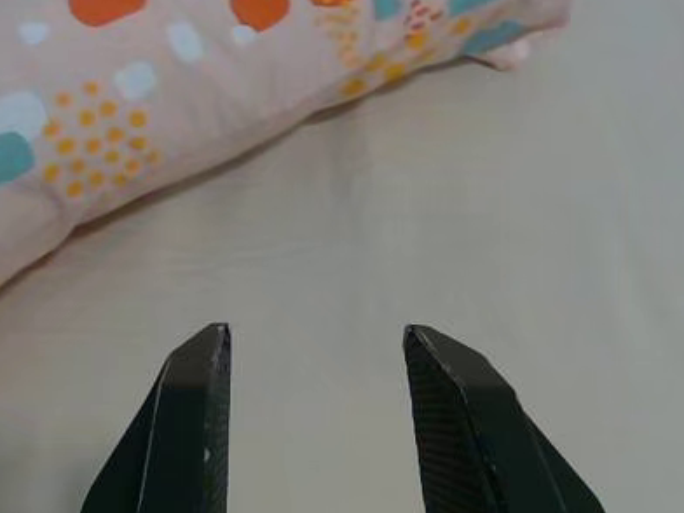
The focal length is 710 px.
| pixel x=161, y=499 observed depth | 7.2 centimeters |
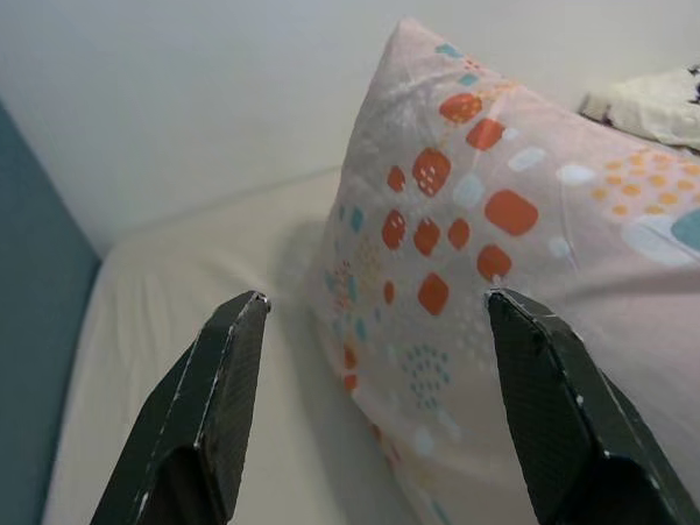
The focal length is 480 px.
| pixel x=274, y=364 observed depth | 60.5 centimeters |
